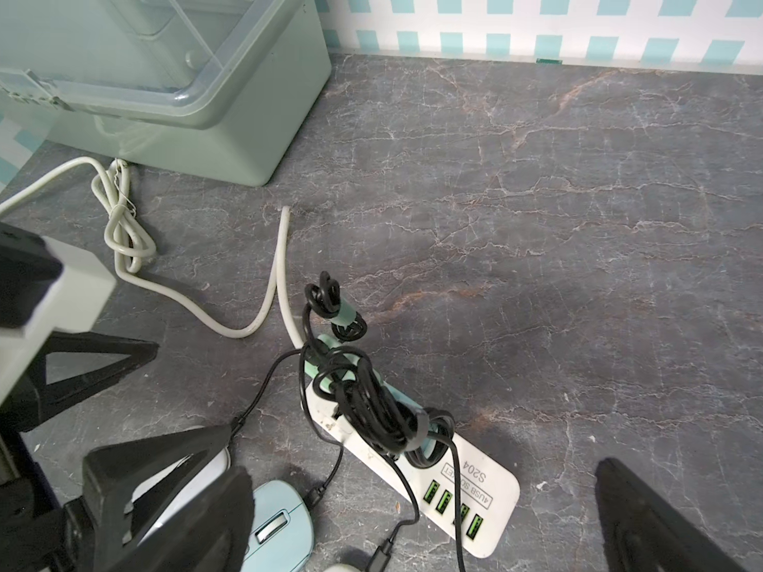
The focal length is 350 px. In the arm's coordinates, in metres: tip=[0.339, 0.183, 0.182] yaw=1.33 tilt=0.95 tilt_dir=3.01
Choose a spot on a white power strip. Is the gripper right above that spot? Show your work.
White power strip: at (491, 489)
Going straight down, the gripper lands at: (454, 493)
Offset right in the picture ≈ 0.022 m
Offset up in the picture ≈ 0.002 m
Picture right, in the arm's axes = (cos(yaw), sin(yaw)) = (cos(1.33), sin(1.33)) = (0.238, 0.971)
Picture up, in the arm's axes = (-sin(yaw), cos(yaw)) = (-0.971, 0.238)
Move = offset right × picture right + offset up × picture up = 0.022 × (0.238, 0.971) + 0.002 × (-0.971, 0.238) = (0.003, 0.022) m
Goal = tip + move = (0.339, 0.183) + (0.003, 0.022) = (0.342, 0.205) m
Distance to move = √(0.003² + 0.022²) = 0.022 m
Lined up (within 0.02 m)? 0.022 ≥ 0.02, so no
